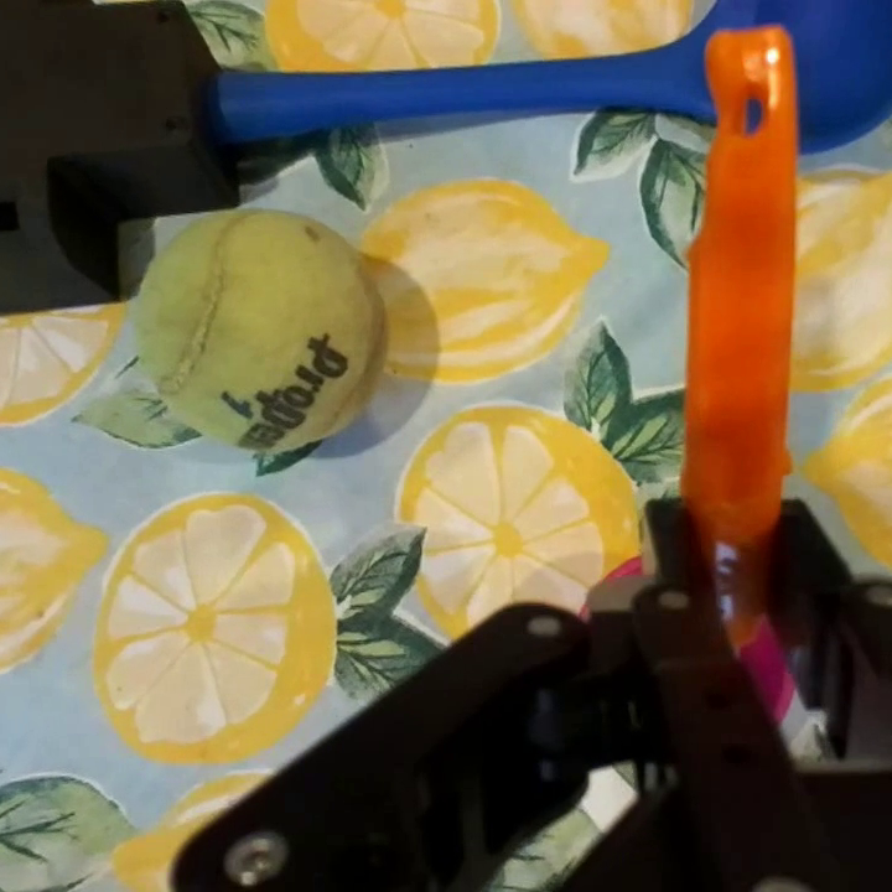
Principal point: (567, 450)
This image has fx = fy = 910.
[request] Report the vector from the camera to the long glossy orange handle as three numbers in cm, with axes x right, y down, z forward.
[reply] [2.8, -3.2, 14.6]
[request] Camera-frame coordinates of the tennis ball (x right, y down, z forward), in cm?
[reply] [-7.7, -3.5, 22.3]
